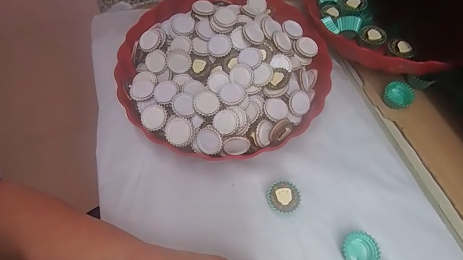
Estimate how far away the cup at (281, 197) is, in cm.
29.4
